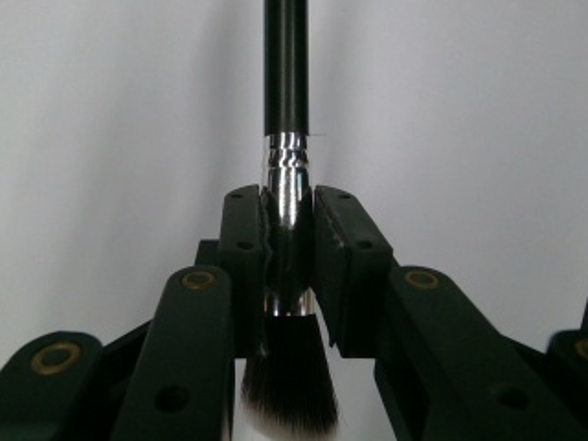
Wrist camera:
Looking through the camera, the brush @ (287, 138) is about 0.09 m away.
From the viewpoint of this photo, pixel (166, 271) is 0.15 m away.
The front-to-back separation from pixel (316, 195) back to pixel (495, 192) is 0.07 m.
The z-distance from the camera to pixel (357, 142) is 0.16 m.
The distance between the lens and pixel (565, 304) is 0.16 m.
